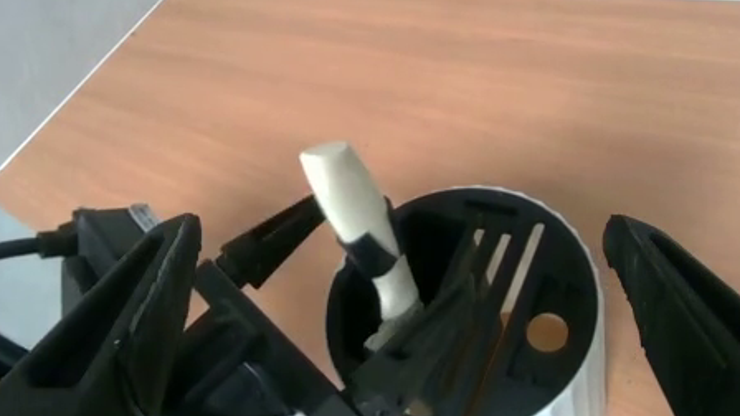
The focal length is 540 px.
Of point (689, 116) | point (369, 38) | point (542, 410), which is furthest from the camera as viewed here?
point (369, 38)

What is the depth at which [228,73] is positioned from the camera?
2.956ft

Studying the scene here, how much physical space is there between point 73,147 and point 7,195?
144mm

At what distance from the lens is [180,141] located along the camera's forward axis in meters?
0.836

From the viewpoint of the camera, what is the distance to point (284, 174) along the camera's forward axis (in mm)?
706

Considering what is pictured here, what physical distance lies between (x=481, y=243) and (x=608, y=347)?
8.55 inches

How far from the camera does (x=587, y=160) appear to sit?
1.838 feet

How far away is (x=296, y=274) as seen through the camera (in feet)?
1.939

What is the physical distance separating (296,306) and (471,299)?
0.316 m

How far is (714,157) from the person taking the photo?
0.514 metres

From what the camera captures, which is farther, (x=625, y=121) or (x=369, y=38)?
(x=369, y=38)

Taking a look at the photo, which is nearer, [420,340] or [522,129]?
[420,340]

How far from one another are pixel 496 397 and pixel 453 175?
0.380 m

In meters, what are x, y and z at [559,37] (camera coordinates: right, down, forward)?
(0.234, -0.212, 0.685)

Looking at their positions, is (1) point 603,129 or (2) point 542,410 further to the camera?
(1) point 603,129

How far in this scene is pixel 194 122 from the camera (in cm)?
85.6

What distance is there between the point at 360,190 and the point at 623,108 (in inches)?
18.17

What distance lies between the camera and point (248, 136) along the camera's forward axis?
78.4 centimetres

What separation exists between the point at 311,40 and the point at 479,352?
2.322 ft

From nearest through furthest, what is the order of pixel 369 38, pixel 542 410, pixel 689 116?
1. pixel 542 410
2. pixel 689 116
3. pixel 369 38

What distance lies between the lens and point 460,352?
267 mm

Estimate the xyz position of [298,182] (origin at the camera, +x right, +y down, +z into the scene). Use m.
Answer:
(-0.091, -0.032, 0.679)

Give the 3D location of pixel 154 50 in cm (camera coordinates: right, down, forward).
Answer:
(-40.9, -29.8, 103.4)
